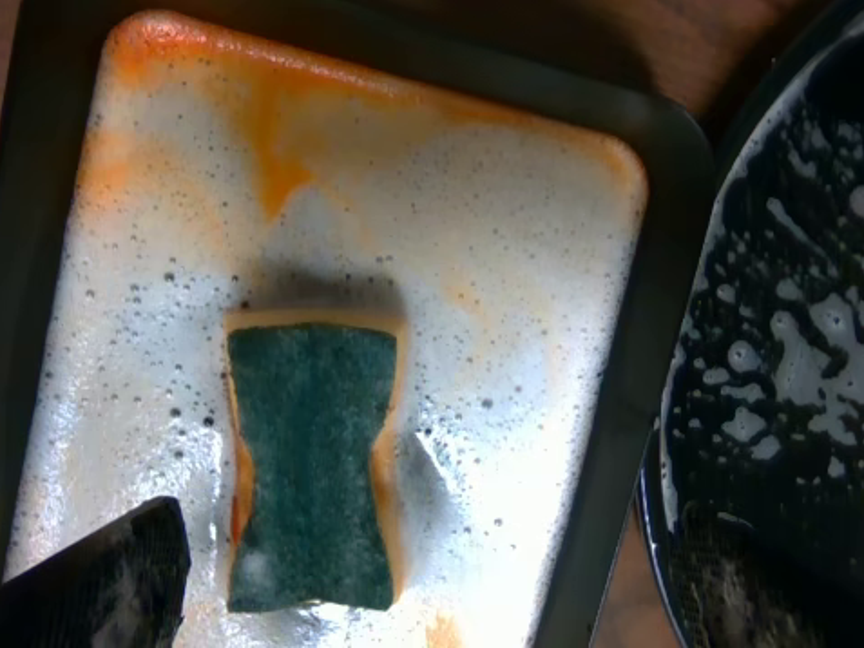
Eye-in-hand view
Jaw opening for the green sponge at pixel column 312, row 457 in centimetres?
4.8 centimetres

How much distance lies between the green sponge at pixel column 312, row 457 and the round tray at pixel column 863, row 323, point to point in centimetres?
20.9 centimetres

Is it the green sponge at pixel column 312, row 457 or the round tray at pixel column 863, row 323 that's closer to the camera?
The green sponge

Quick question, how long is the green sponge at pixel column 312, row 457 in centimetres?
8.8 centimetres

